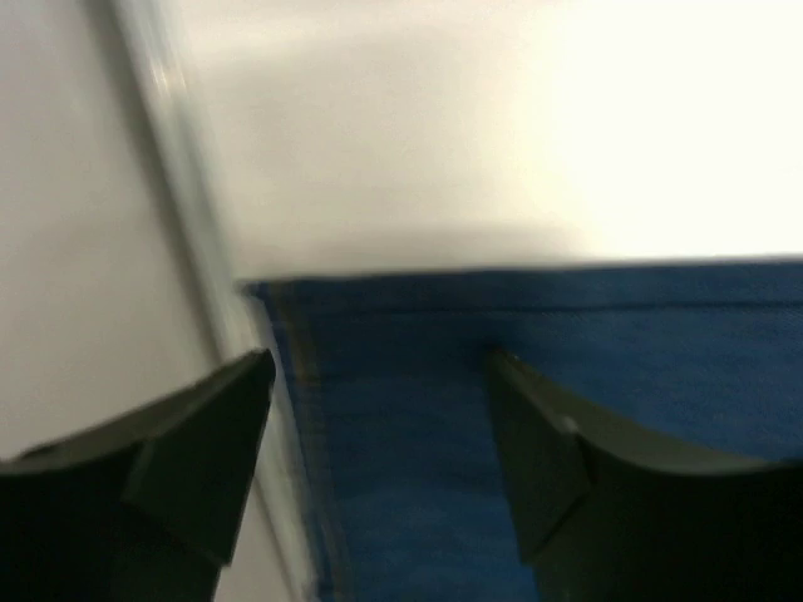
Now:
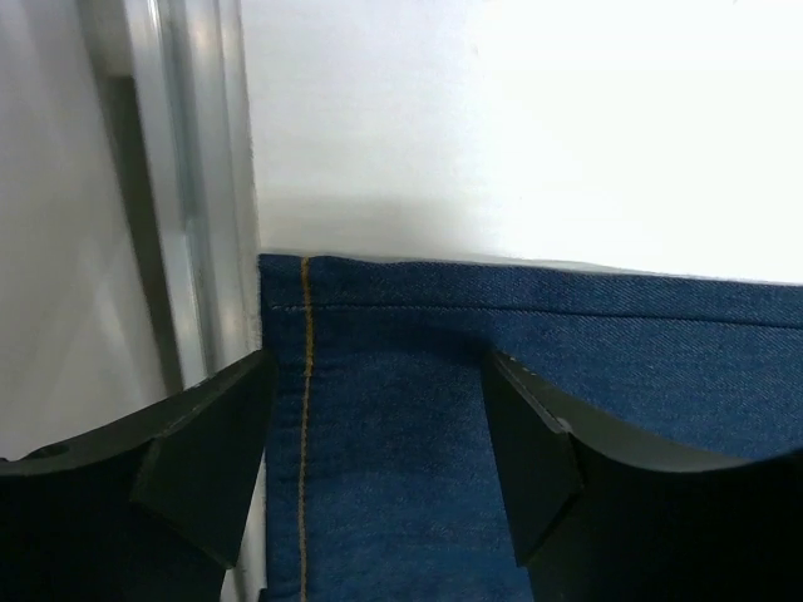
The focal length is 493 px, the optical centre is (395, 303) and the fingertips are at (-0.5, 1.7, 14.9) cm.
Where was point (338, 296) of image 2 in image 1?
[331, 309]
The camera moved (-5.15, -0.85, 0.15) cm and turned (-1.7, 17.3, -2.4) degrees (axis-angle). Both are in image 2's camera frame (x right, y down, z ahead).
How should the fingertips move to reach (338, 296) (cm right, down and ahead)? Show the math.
Match in image 1: (331, 309)
Lens distortion: small
With the camera's turn undone = (331, 309) rotated by (1.7, -17.3, 2.4) degrees = (168, 288)
Parallax in x = 168 - 338 = -170 px
Pixels from centre = 168 - 395 = -227 px
Depth = (focal length * move right - pixels from centre * move ahead) / parallax = (493 * (-5.15) - (-227) * 0.15) / (-170) = (-2538.95 - (-34.05)) / (-170) = -2504.9 / (-170) = 14.7 cm
Right of the camera = (x - centre x) * depth / focal length = (338 - 395) * 14.7 / 493 = -1.7 cm
Down from the camera = (y - centre y) * depth / focal length = (296 - 303) * 14.7 / 493 = -0.2 cm
From the fingertips = (right, down, depth) - fingertips = (-1.7, -0.2, 14.7) - (-0.5, 1.7, 14.9) = (-1.2, -1.9, -0.2) cm
Between the fingers? maybe
